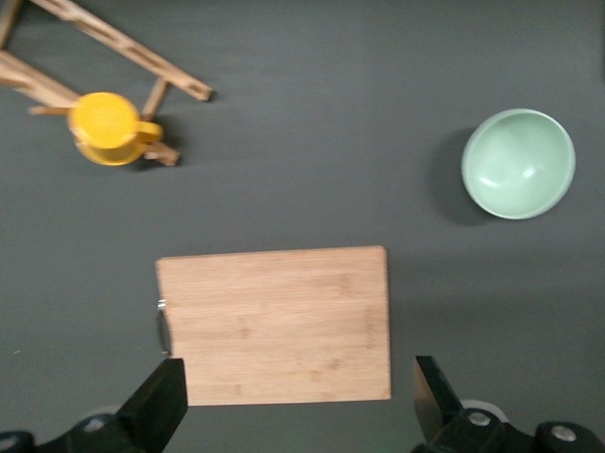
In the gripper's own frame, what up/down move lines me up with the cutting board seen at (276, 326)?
4.4 in down

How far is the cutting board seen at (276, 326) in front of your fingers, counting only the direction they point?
16.1 in

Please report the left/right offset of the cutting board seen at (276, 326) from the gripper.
2.5 in left

